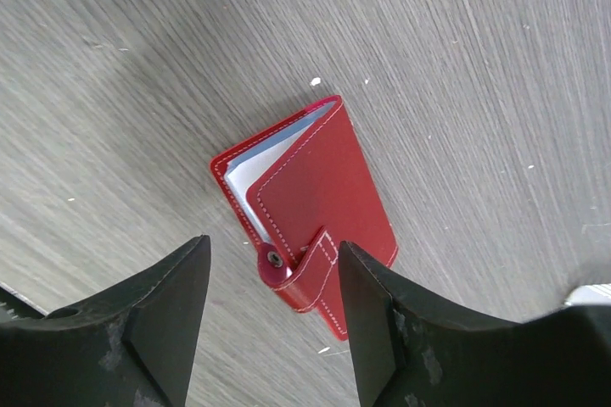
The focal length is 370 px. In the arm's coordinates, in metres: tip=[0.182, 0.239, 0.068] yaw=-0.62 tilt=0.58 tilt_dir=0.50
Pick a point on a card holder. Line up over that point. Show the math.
Card holder: pixel (292, 175)
Spot straight below the gripper: (266, 239)
Error right in the image ~ 0.014 m
Error up in the image ~ 0.023 m
Image right, in the arm's axes = (cos(yaw), sin(yaw)) = (cos(-0.62), sin(-0.62)) = (0.814, -0.581)
Image up, in the arm's axes = (-sin(yaw), cos(yaw)) = (0.581, 0.814)
Move = error right * image right + error up * image up = 0.014 * (0.814, -0.581) + 0.023 * (0.581, 0.814) = (0.025, 0.011) m
Target = tip + move = (0.182, 0.239) + (0.025, 0.011) = (0.207, 0.250) m
Length of the move = sqrt(0.025**2 + 0.011**2) = 0.027 m
Lined up before moving (within 0.02 m)? 0.027 >= 0.02, so no
